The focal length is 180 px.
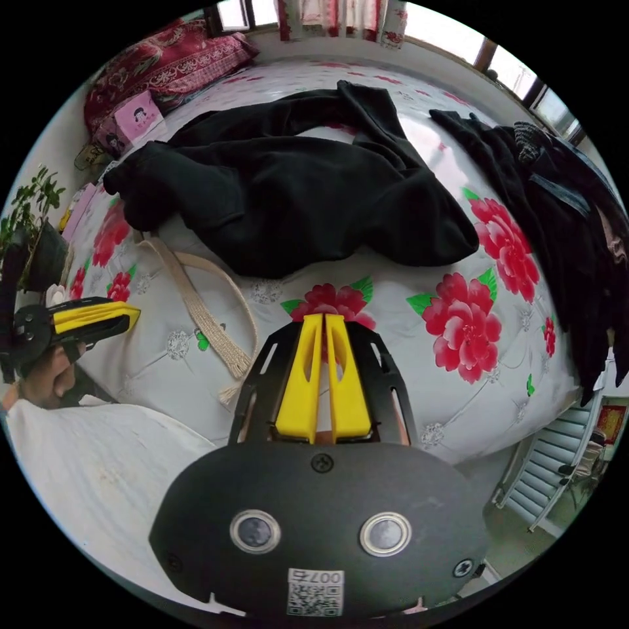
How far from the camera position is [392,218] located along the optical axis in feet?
0.506

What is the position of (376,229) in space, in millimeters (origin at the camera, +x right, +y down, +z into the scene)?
(60, -89, 156)

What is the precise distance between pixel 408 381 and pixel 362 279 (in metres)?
0.125

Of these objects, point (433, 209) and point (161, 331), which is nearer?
point (433, 209)

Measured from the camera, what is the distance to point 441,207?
0.162 m

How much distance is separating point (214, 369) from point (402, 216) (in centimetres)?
25.9

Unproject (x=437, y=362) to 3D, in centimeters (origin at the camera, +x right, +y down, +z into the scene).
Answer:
(14.4, 4.5, 18.2)

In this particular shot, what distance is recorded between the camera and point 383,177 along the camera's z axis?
16.2cm

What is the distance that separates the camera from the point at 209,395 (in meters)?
0.178

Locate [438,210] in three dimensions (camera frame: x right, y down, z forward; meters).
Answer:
(0.142, -0.129, 0.158)

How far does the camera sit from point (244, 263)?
0.185 meters

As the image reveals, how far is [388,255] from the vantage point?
7.13 inches

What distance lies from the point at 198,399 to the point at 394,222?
11.29 inches

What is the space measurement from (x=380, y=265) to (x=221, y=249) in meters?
0.181

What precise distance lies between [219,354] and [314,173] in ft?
0.732

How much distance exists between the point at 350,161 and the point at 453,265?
186 millimetres

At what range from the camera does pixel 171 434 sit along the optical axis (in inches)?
6.72

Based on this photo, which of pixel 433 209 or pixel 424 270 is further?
pixel 424 270

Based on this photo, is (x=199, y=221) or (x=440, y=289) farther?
(x=440, y=289)

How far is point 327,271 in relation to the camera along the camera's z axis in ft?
0.659

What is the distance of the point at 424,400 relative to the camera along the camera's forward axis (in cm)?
17.4
